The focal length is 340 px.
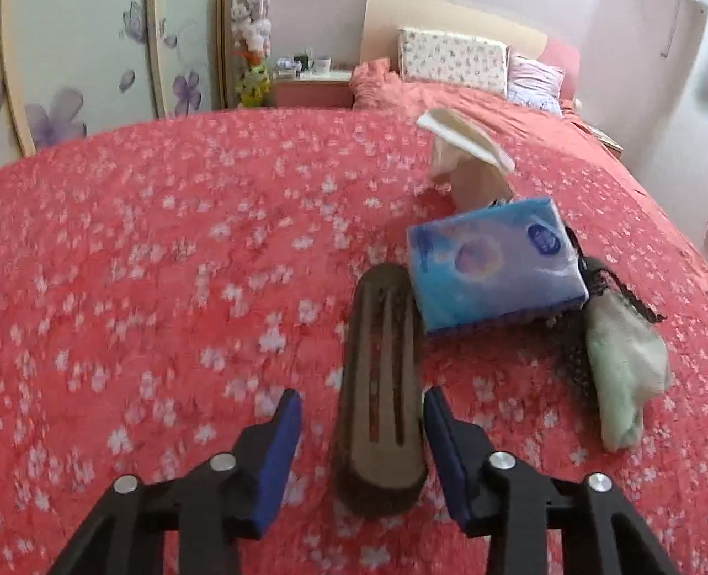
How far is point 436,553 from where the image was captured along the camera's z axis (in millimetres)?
86

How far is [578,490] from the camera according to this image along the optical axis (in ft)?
0.182

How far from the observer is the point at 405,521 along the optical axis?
0.095 meters

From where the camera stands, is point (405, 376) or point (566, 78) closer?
point (405, 376)

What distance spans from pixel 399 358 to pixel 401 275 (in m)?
0.049

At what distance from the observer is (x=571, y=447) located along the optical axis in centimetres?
11.4

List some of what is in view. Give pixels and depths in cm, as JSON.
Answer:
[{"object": "red flowered bedspread", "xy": [145, 286], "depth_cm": 15.8}, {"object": "pale green sock", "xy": [622, 375], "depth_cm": 11.6}, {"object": "brown brush", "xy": [379, 393], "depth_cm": 11.1}, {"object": "blue tissue pack", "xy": [494, 268], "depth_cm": 13.5}, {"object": "white crumpled tissue", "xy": [463, 132], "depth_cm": 19.5}]

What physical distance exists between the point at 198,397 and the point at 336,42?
82.39 inches

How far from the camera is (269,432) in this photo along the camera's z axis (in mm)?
82

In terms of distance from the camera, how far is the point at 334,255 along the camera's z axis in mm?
184

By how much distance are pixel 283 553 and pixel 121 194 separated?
27.3cm

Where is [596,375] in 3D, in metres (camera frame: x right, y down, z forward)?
(0.115, 0.039, 0.126)

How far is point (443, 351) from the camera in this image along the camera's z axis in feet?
0.479

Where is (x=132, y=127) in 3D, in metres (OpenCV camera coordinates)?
(-0.292, -0.218, 0.341)

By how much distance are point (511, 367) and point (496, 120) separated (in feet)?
4.729

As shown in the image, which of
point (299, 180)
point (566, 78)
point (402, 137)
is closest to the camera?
point (299, 180)

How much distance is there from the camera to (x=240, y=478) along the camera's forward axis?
0.064 m

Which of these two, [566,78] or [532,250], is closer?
[532,250]
